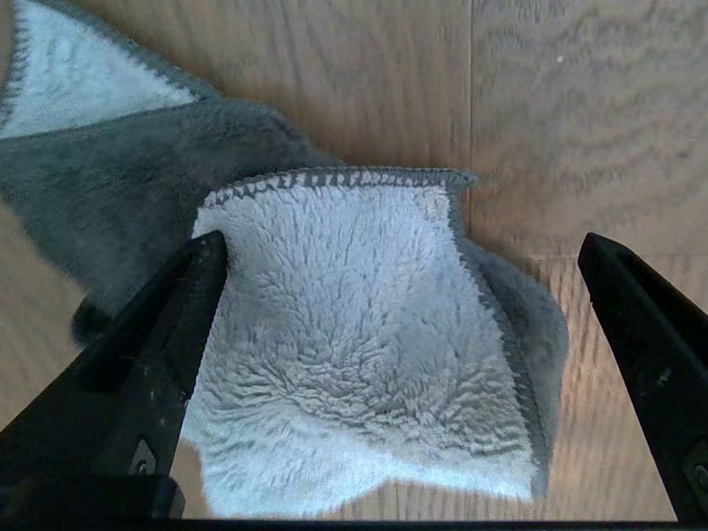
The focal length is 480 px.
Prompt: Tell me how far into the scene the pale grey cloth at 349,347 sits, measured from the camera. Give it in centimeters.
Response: about 12 cm

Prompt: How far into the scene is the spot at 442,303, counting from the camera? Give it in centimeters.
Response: about 12 cm

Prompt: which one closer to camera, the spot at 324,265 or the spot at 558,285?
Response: the spot at 324,265

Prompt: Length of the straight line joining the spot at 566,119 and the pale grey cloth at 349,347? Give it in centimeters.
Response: about 8 cm

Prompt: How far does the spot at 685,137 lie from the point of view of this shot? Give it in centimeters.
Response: about 12 cm

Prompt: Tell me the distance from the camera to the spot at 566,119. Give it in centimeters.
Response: about 13 cm

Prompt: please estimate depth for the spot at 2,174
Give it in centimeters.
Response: about 14 cm

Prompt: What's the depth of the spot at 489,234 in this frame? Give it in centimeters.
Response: about 14 cm

